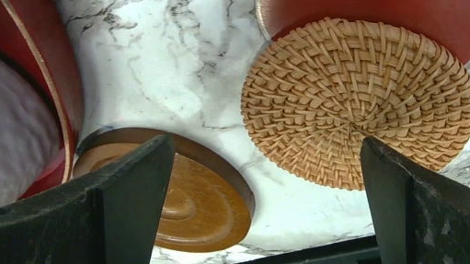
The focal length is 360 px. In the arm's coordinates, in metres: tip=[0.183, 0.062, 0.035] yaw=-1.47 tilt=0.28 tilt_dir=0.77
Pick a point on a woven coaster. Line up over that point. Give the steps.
Woven coaster: at (337, 82)
Spot straight below the gripper: (272, 120)
Offset right in the picture ≈ 0.026 m
Offset up in the picture ≈ 0.022 m
Picture right, in the arm's axes = (cos(yaw), sin(yaw)) = (cos(-1.47), sin(-1.47)) = (0.101, -0.995)
Picture up, in the arm's axes = (-sin(yaw), cos(yaw)) = (0.995, 0.101)
Move = offset right × picture right + offset up × picture up = 0.026 × (0.101, -0.995) + 0.022 × (0.995, 0.101) = (0.025, -0.024) m
Goal = tip + move = (0.183, 0.062) + (0.025, -0.024) = (0.208, 0.038) m
Distance to move = √(0.025² + (-0.024)²) = 0.035 m
Already lined up (within 0.02 m)? 0.035 ≥ 0.02, so no
